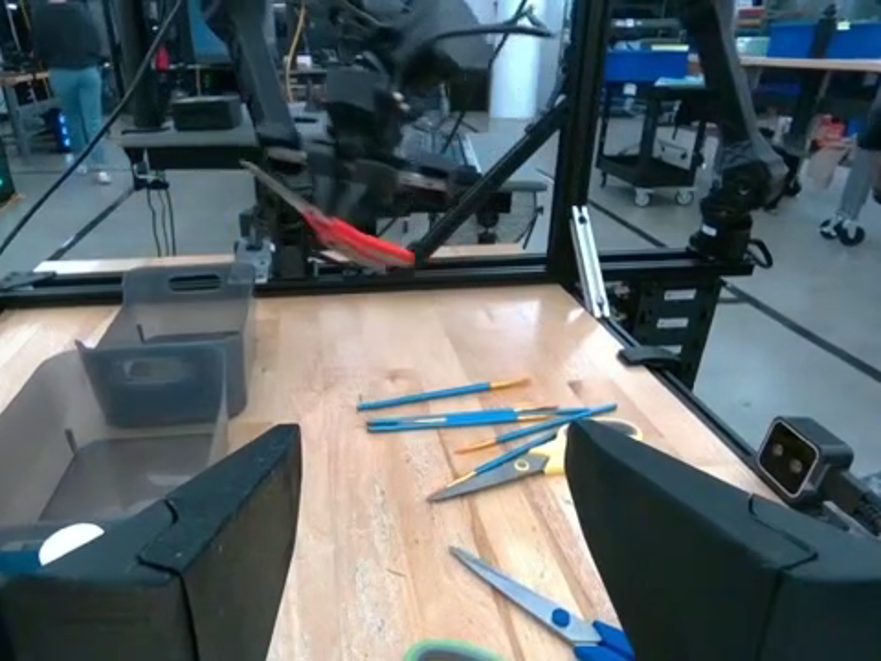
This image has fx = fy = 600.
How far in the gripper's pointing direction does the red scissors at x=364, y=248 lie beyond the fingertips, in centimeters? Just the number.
45
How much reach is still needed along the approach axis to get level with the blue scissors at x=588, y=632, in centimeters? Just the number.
15
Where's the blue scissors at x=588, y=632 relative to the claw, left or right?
right
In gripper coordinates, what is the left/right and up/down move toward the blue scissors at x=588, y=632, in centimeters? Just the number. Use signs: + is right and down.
11, 21
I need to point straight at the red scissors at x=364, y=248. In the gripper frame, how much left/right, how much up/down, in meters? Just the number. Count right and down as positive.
-0.02, 0.06
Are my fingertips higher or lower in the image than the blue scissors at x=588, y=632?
higher
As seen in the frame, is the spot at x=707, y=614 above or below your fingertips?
below
